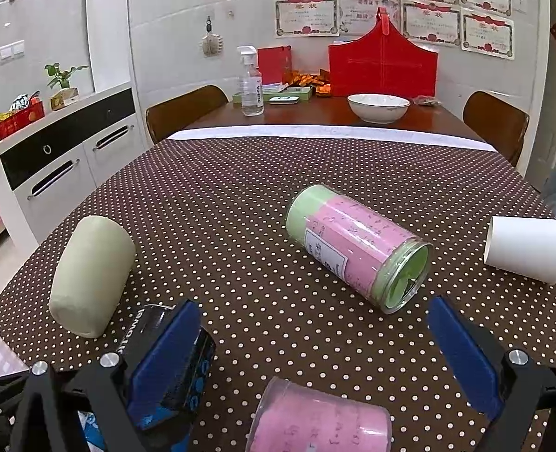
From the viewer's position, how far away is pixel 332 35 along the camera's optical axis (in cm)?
103.4

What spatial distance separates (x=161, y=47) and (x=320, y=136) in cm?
119.5

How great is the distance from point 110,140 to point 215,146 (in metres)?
1.04

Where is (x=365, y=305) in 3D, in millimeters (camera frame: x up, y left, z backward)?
(-72, -77, -244)

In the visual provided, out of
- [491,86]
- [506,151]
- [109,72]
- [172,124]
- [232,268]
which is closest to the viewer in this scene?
[232,268]

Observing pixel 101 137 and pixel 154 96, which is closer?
pixel 101 137

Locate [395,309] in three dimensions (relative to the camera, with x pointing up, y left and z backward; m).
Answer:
(-0.074, -0.101, -0.229)

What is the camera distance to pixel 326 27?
3.337ft

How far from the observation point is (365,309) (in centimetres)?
24.1

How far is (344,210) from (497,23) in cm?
136.5

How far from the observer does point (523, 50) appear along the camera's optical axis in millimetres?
774

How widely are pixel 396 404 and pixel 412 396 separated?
0.56 inches

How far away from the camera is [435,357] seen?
187mm

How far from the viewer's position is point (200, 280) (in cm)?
29.0

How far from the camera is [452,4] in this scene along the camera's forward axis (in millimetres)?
788

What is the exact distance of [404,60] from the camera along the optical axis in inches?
33.56

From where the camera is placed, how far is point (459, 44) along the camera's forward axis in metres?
0.89

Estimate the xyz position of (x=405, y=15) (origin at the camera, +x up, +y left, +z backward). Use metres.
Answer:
(0.905, -0.511, -0.892)

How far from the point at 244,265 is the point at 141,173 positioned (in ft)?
1.23

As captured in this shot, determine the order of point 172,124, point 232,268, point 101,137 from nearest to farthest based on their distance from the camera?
point 232,268, point 172,124, point 101,137

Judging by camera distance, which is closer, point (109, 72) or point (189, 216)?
point (189, 216)

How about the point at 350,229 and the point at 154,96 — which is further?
the point at 154,96

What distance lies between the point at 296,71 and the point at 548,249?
1237 millimetres
